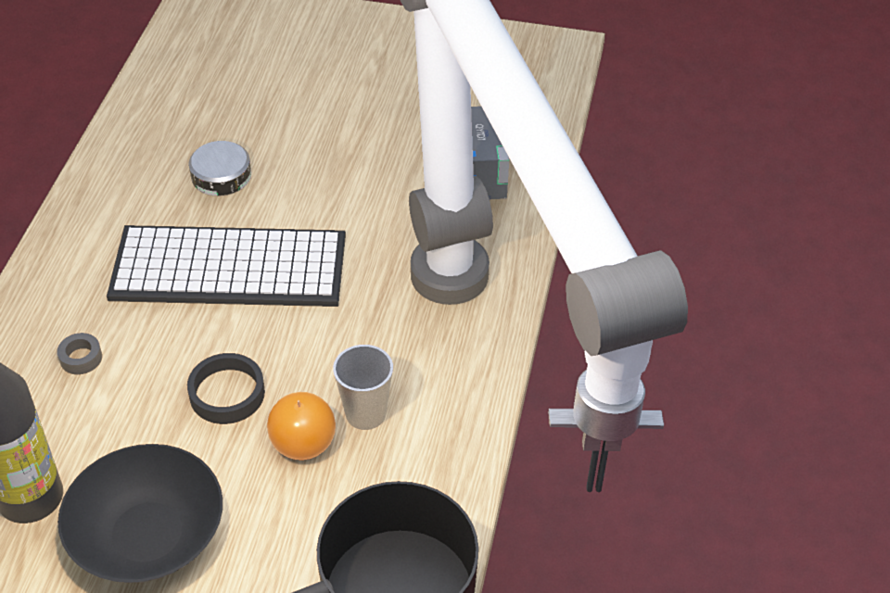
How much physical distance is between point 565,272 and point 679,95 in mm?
708

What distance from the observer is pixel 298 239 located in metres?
1.847

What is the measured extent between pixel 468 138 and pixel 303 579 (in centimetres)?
55.0

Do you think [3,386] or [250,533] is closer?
[3,386]

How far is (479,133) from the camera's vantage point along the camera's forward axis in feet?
6.251

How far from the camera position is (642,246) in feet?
10.457

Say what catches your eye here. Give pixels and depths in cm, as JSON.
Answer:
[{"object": "keyboard", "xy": [228, 266], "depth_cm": 181.3}]

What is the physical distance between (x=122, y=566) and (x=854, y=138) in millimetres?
2467

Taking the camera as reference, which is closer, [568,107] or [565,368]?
[568,107]

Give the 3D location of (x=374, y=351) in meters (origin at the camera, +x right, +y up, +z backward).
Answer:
(-0.084, -0.065, -1.632)

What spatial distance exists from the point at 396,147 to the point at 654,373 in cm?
113.8

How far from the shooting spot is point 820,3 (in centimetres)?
382.1

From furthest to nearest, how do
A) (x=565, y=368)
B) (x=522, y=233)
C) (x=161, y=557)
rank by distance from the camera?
(x=565, y=368) → (x=522, y=233) → (x=161, y=557)

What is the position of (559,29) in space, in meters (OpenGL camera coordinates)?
(0.182, 0.425, -2.187)

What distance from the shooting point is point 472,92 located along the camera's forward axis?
2.081m

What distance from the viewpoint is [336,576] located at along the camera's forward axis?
4.983 feet

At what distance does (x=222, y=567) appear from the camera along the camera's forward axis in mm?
1530

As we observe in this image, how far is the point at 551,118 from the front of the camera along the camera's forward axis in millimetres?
1357
